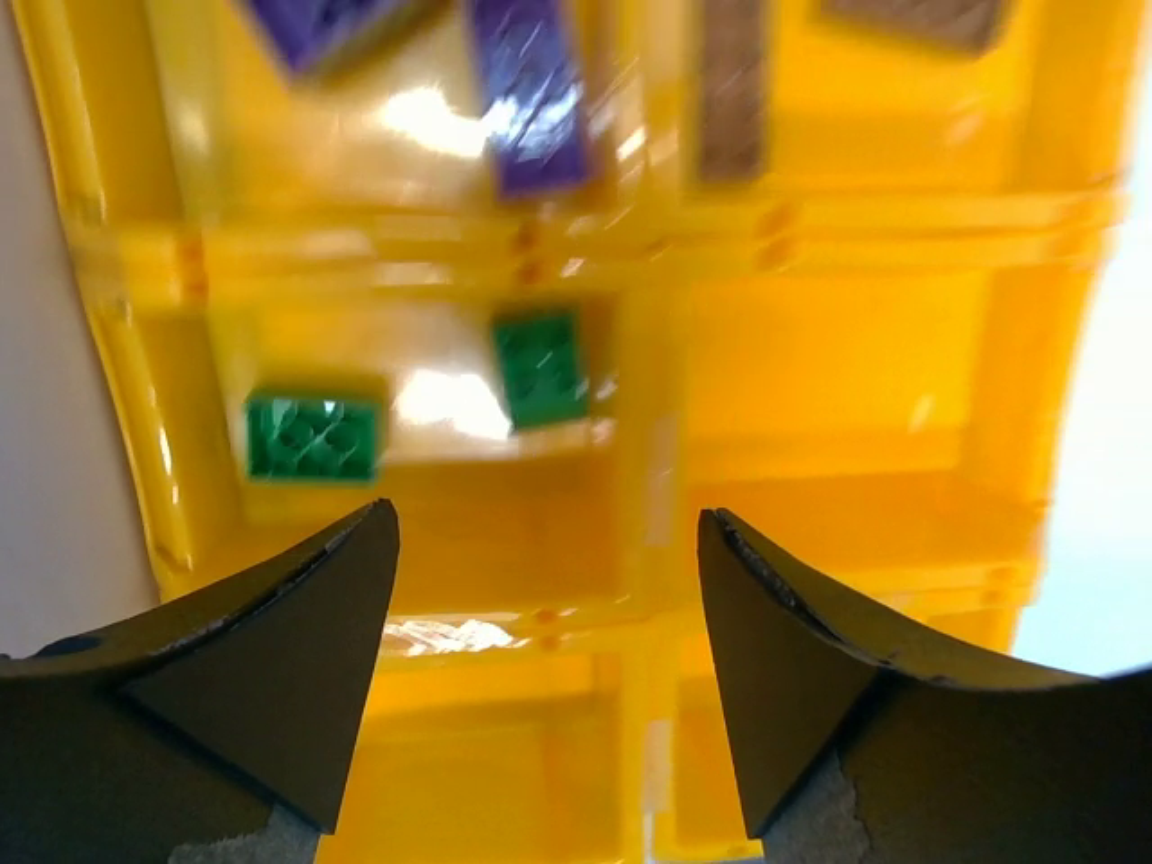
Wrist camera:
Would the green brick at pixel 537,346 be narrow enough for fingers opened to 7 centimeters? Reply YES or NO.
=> YES
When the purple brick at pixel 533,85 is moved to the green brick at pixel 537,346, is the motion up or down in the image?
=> down
